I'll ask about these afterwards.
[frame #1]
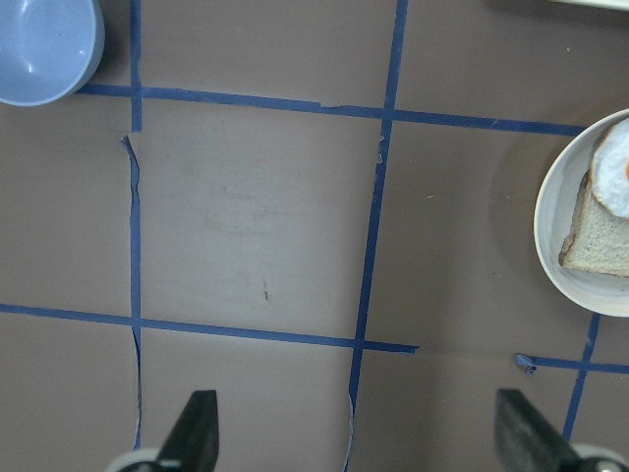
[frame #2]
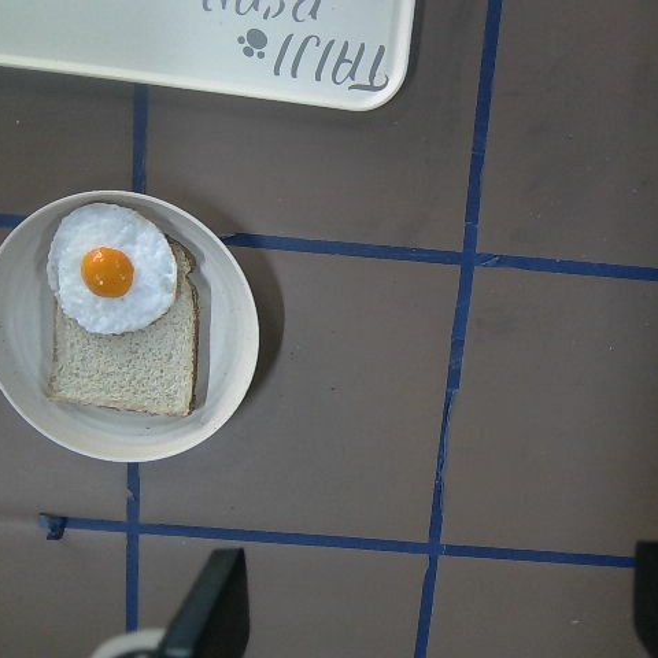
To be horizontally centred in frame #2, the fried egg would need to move right.
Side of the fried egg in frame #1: right.
